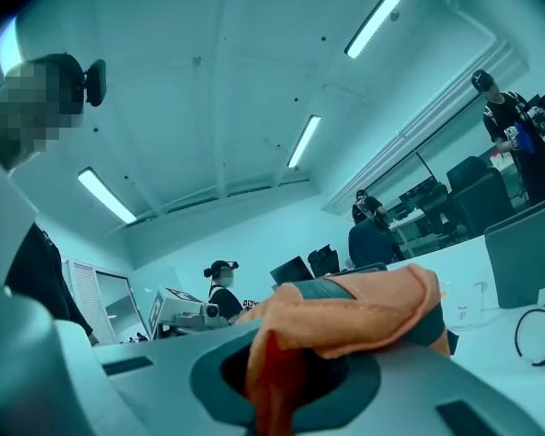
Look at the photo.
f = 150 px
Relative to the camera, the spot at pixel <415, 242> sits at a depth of 8.1 ft.
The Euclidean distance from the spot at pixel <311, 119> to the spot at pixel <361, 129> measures 4.5 ft.
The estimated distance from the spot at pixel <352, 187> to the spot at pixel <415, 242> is 6.2 ft.
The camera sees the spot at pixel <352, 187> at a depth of 10.8 ft.
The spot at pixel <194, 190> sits 10.7 ft from the camera.
